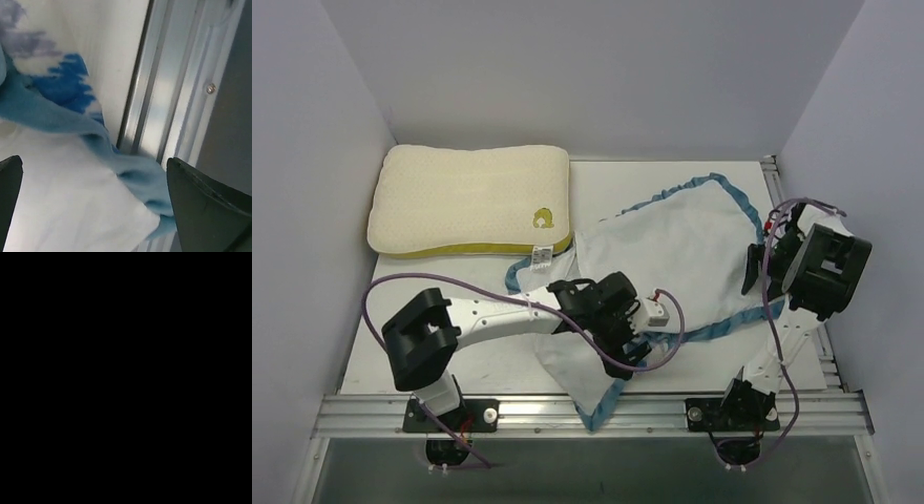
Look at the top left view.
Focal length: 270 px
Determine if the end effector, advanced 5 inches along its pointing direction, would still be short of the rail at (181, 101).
No
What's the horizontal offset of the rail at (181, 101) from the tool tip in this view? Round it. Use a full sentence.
Relative to the jaws, the side-to-side position of the rail at (181, 101) is 7 centimeters to the right.
